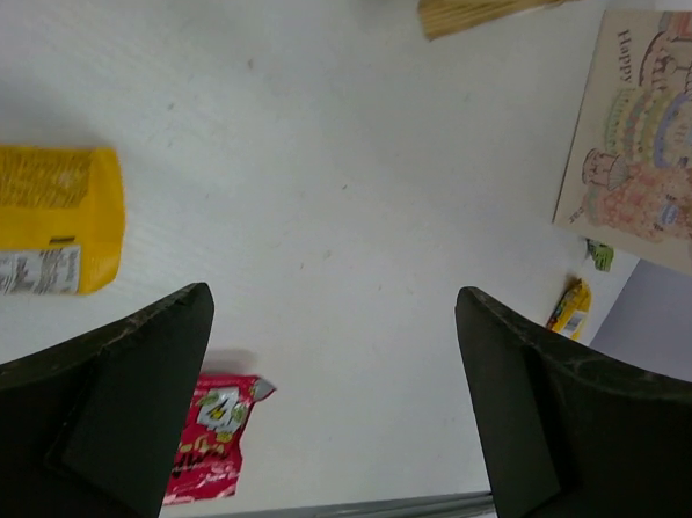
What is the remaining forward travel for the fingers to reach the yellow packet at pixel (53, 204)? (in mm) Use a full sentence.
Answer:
To be level with the yellow packet at pixel (53, 204), the gripper must still advance 38 millimetres.
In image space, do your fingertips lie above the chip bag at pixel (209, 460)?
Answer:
Yes.
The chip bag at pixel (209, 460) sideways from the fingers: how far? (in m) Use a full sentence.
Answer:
The lateral shift required before the jaws line up with the chip bag at pixel (209, 460) is 0.08 metres to the left.
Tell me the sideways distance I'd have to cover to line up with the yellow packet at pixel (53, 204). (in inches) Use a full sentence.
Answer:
Measured sideways from the fingers, the position of the yellow packet at pixel (53, 204) is 4 inches to the left.
